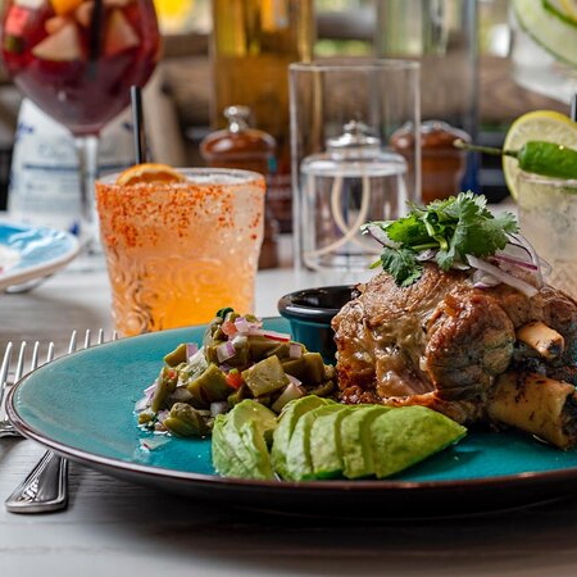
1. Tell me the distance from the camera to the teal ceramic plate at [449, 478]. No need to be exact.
28 inches
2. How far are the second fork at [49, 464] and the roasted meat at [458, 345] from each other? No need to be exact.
7 inches
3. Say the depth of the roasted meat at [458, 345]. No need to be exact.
31 inches
